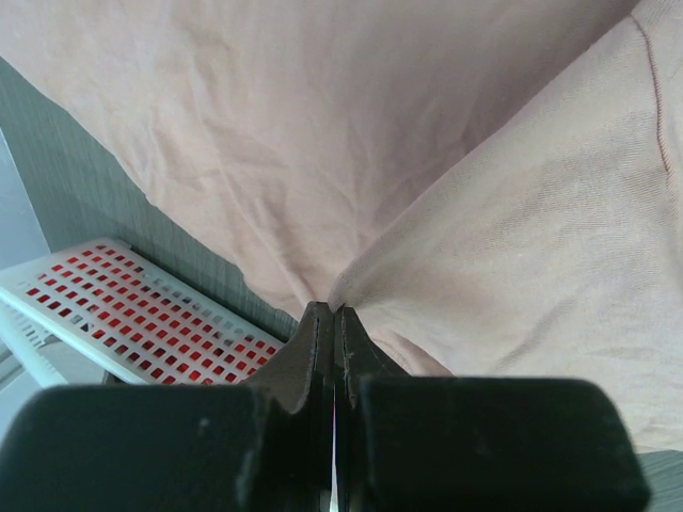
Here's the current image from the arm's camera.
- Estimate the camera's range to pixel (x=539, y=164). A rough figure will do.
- approximately 0.17m
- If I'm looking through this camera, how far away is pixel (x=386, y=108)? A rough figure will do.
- approximately 0.19m
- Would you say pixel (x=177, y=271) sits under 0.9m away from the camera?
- yes
